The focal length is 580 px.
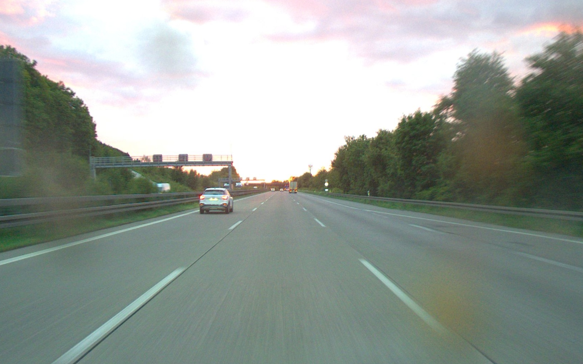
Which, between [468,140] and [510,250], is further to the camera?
[468,140]

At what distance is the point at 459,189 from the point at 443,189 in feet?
9.17

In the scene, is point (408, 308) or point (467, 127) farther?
point (467, 127)

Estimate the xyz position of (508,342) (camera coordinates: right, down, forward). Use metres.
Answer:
(2.24, 1.58, 6.01)

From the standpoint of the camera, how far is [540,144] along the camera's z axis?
32.1 metres

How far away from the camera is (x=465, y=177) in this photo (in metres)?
44.2

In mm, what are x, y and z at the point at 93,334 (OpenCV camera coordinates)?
(-2103, 1545, 6211)

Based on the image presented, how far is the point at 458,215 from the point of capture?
32.1m

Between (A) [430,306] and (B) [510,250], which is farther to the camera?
(B) [510,250]

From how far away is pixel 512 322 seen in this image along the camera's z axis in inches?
273

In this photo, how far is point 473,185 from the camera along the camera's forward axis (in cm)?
4091

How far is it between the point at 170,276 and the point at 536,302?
599 centimetres

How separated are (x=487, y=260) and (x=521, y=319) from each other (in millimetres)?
6082

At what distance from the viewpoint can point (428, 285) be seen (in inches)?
370

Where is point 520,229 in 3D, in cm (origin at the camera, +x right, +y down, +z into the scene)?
(920, 181, 2331)

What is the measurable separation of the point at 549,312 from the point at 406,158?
2263 inches

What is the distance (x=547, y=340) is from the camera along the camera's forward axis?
19.8 ft

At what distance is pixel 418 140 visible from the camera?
58264mm

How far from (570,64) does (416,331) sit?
27.2 meters

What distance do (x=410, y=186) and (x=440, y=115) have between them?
12208 millimetres

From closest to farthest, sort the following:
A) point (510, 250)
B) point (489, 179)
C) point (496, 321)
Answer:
point (496, 321), point (510, 250), point (489, 179)

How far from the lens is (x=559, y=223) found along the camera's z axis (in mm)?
21537

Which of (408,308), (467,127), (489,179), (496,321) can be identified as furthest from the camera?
(467,127)
